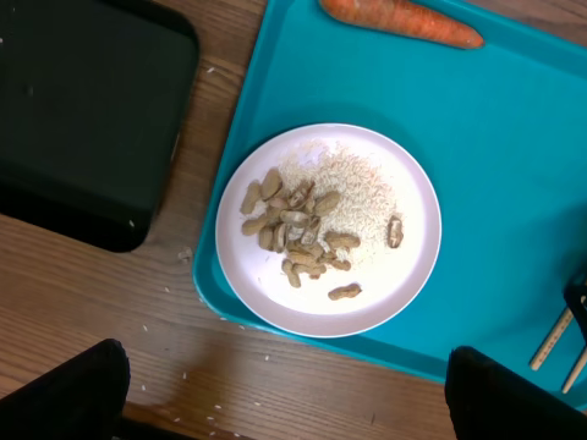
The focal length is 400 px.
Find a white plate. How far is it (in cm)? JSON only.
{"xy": [300, 311], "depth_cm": 36.4}
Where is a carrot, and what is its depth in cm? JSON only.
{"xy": [400, 17], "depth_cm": 28.1}
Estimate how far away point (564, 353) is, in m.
0.38
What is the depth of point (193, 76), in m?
0.31
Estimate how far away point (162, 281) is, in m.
0.37
